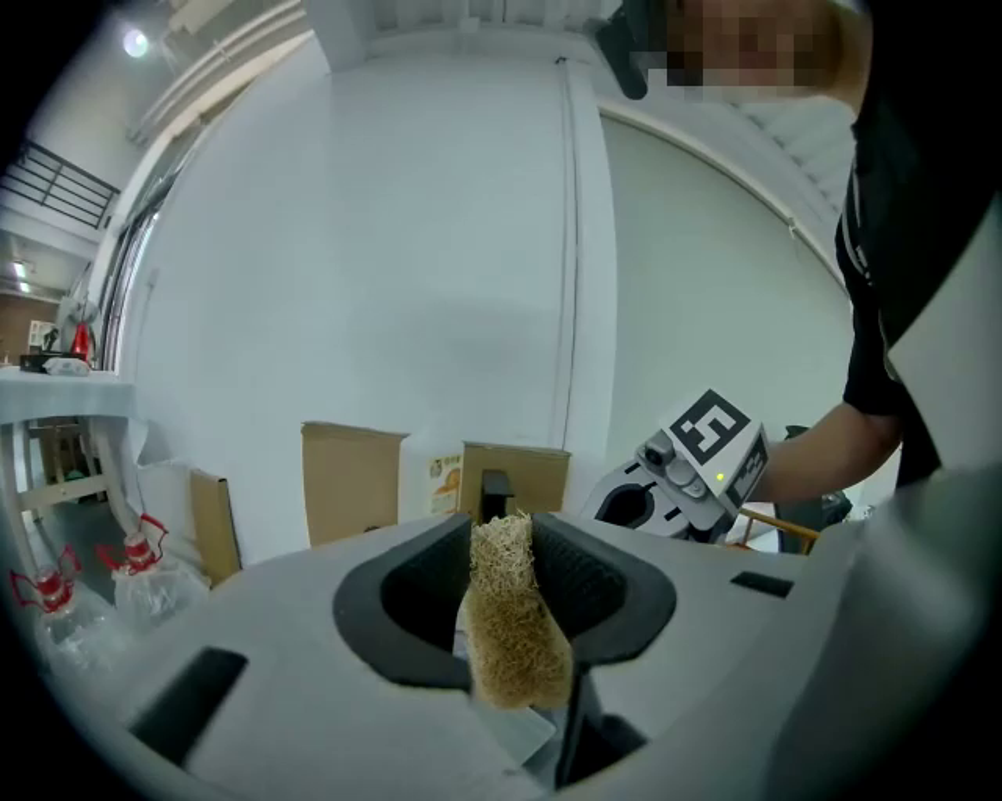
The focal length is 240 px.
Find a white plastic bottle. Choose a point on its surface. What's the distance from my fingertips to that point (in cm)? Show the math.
Where the fingertips would meet: at (516, 506), depth ≈ 11.0 cm
White plastic bottle: at (429, 485), depth ≈ 34.4 cm
Ahead = object depth − fingertip depth = 34.4 − 11.0 = 23.4 cm
Right of the fingertips ≈ -11.7 cm
Down from the fingertips ≈ 8.2 cm
Straight-line distance = √(ahead² + right² + down²) = √(23.4² + (-11.7)² + 8.2²) = 27.4 cm
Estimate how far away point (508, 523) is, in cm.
11.0
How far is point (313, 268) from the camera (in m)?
0.479
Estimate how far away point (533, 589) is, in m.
0.099
